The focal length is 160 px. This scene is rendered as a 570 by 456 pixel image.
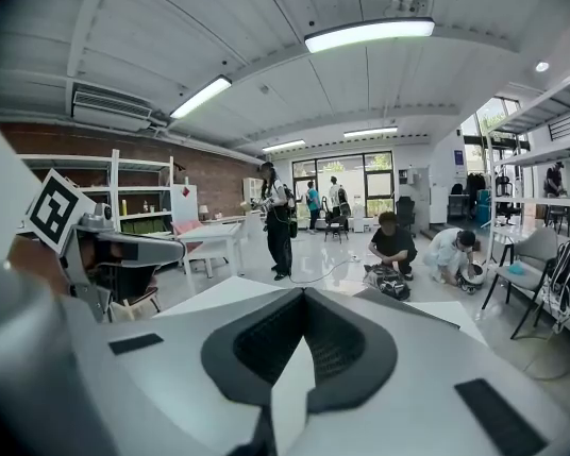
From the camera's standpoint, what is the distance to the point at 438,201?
3280 mm

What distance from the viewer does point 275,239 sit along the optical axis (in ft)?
7.121

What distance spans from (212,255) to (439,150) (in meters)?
5.956

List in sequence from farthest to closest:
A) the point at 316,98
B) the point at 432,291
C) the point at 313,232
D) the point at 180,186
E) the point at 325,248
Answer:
the point at 313,232, the point at 325,248, the point at 180,186, the point at 316,98, the point at 432,291

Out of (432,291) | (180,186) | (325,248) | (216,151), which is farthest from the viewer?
(216,151)

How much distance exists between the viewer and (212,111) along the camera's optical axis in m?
2.588

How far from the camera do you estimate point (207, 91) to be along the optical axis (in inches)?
61.76

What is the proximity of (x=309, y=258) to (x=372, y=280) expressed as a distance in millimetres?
1407

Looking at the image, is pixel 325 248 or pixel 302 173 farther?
pixel 302 173

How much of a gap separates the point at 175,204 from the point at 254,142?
2.530 meters

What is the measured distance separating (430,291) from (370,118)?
3.264 metres

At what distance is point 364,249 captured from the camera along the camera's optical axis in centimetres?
310.6

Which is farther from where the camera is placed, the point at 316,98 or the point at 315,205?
the point at 315,205

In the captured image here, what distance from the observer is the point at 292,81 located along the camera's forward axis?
189.3 cm

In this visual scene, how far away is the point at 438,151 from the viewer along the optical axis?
3.089 meters

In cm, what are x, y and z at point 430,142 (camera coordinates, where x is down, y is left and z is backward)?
(-244.0, -418.7, -317.4)

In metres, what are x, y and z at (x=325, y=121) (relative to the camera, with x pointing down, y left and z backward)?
(-2.330, -0.852, -3.001)

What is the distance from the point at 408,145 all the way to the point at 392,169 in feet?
2.967

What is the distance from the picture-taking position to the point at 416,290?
4.812 feet

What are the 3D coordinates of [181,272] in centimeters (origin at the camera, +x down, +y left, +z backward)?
(79.2, 180.8, -259.0)

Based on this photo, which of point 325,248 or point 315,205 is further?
point 315,205

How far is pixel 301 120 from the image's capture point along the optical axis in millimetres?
3205

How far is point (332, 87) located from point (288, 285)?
315.0cm
